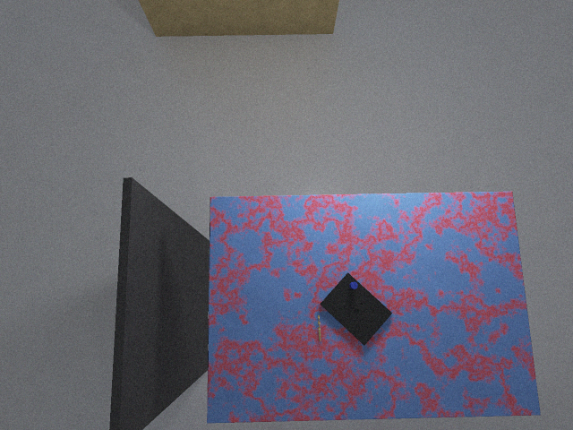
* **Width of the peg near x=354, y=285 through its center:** 17 mm
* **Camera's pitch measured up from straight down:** 11 degrees
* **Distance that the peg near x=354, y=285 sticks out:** 25 mm
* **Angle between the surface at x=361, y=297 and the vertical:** 90 degrees
